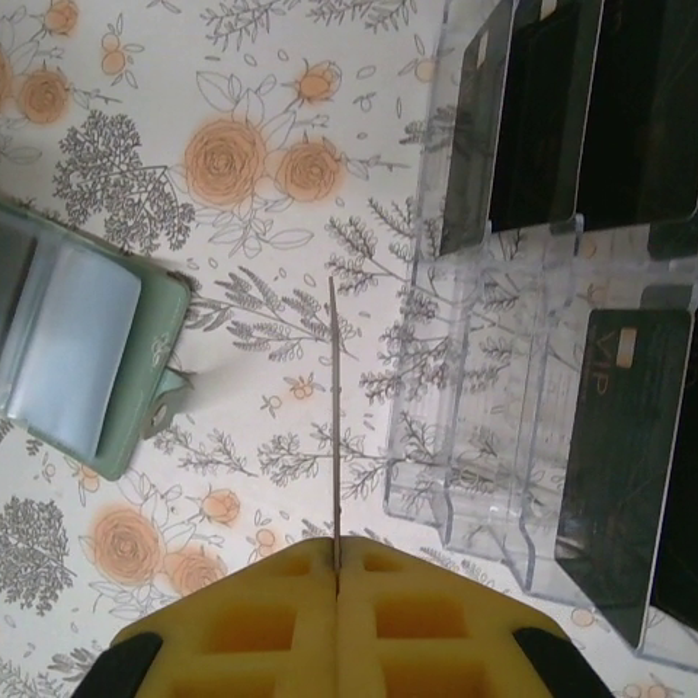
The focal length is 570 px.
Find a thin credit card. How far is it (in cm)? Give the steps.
Location: (636, 352)
Edges: (598, 607), (642, 309)
Apparent size = √((642 - 598)² + (607 - 309)²) = 301 px
Physical size ≈ 8.3 cm
Distance from the camera = focal length × physical size / apparent size = 570 × 8.3 / 301 = 15.7 cm
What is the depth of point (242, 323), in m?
0.264
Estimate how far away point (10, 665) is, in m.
0.303
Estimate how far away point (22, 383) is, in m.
0.285
